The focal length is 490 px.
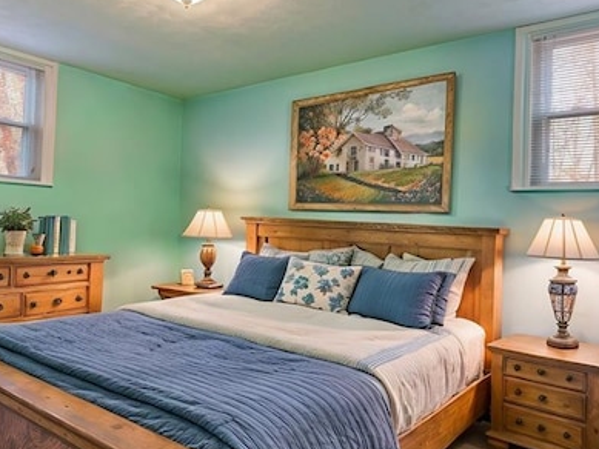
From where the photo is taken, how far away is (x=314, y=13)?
9.55ft

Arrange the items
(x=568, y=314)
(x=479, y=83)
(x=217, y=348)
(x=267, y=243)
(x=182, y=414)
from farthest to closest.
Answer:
1. (x=267, y=243)
2. (x=479, y=83)
3. (x=568, y=314)
4. (x=217, y=348)
5. (x=182, y=414)

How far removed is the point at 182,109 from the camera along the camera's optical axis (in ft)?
16.2

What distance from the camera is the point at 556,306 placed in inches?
111

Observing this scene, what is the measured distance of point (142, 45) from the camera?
3409 millimetres

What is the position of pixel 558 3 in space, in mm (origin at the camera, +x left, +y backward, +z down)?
(-1407, -2824, -1215)

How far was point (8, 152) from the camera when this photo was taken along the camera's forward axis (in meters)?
3.62

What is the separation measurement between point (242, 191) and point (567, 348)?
280cm

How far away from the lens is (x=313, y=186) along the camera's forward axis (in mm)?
4039

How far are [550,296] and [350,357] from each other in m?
1.40

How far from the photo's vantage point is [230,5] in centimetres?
278

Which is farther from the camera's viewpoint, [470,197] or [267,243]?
[267,243]

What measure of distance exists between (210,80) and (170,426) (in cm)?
344

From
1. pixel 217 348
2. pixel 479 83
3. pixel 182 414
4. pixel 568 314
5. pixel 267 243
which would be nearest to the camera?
pixel 182 414

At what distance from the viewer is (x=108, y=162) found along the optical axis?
13.9 feet

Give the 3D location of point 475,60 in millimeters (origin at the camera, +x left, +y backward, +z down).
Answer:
(-1140, -3332, -1079)

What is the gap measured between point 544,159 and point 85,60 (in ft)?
11.0

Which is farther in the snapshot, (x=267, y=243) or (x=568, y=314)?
(x=267, y=243)

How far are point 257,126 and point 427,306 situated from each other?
2371 millimetres

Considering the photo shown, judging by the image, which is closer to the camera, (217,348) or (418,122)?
(217,348)

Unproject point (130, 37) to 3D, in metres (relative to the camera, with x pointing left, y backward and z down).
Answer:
(1.17, -3.26, -1.28)

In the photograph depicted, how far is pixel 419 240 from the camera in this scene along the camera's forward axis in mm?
3390

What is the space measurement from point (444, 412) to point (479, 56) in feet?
7.36
